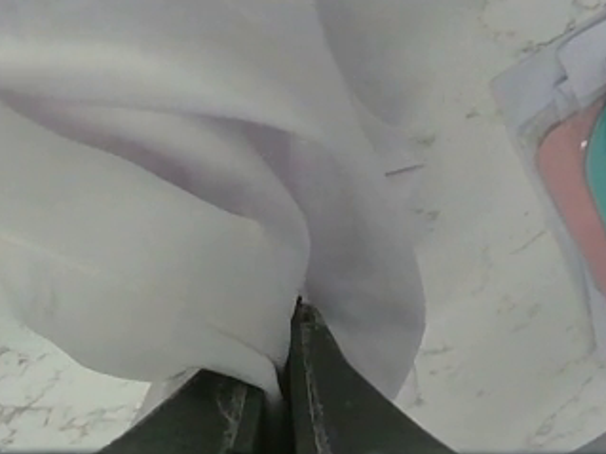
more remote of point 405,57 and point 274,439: point 405,57
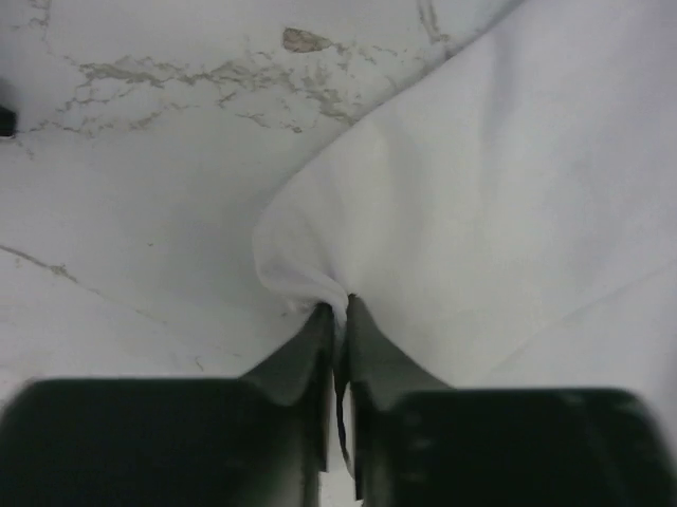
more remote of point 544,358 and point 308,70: point 544,358
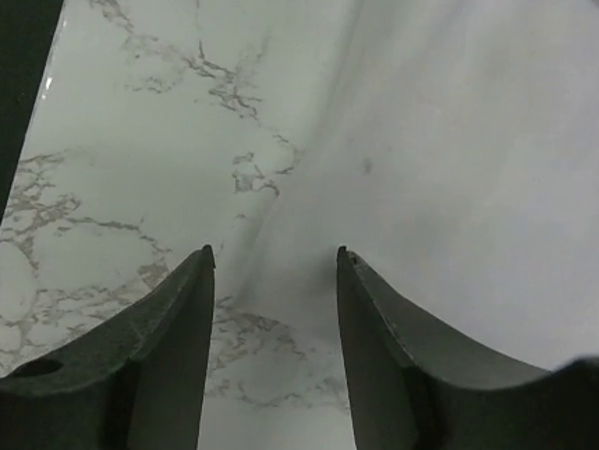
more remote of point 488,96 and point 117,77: point 488,96
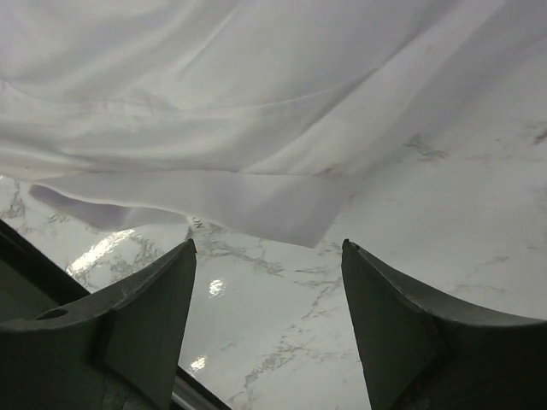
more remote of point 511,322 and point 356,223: point 356,223
